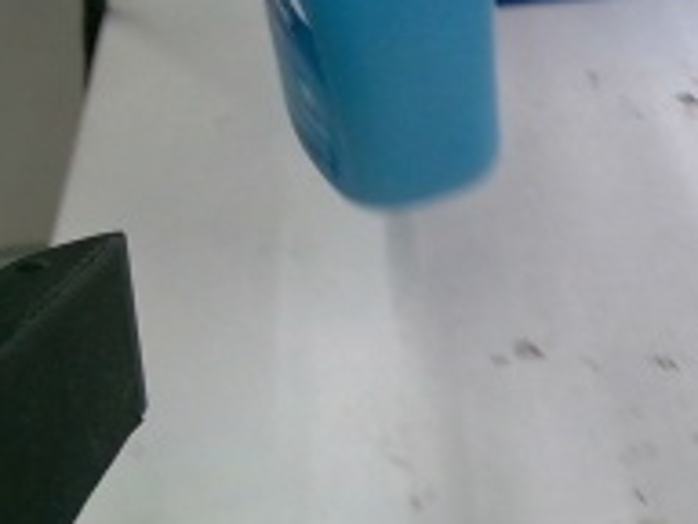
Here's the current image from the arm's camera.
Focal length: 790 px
Query: Which lies at a shorter distance from the camera: point [427, 121] or point [645, 209]?
Result: point [427, 121]
Query: Tell me: point [212, 231] or point [387, 347], which is nearer the camera?
Result: point [387, 347]
Query: Looking at this photo, what's the depth of point [685, 107]? Answer in millimeters.
Result: around 315 millimeters
Query: Quick one: depth of point [256, 329]? Answer in millimeters.
Result: around 272 millimeters
Query: Please tell me the depth of point [361, 365] as seen from the camera. Answer in millimeters.
Result: around 258 millimeters
